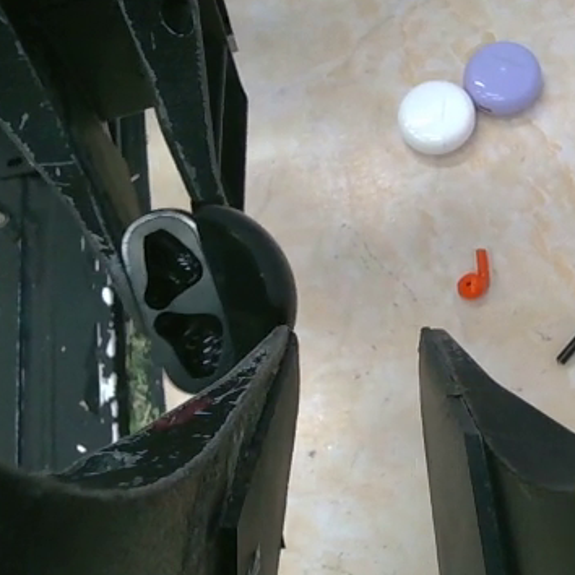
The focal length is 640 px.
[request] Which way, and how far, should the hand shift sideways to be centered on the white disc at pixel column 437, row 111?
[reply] Right: 4.2 centimetres
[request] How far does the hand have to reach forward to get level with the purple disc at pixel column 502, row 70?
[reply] ~26.5 centimetres
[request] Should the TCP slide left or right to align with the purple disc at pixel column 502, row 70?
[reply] Right
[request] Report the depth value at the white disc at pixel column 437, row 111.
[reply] ~39.7 centimetres
